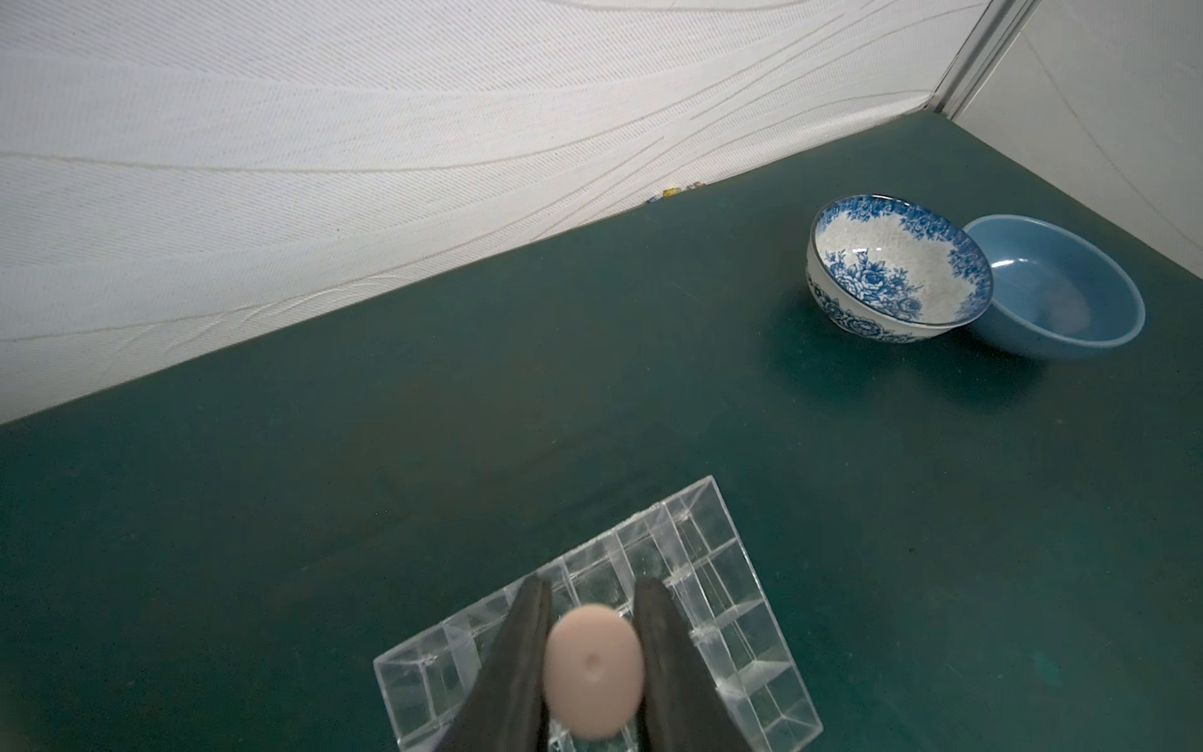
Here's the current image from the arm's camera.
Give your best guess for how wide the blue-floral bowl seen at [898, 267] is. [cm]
11.4
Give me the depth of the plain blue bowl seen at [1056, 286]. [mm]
311
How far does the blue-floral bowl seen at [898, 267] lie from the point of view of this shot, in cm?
30.2
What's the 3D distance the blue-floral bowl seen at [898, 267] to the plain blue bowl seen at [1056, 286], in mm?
125
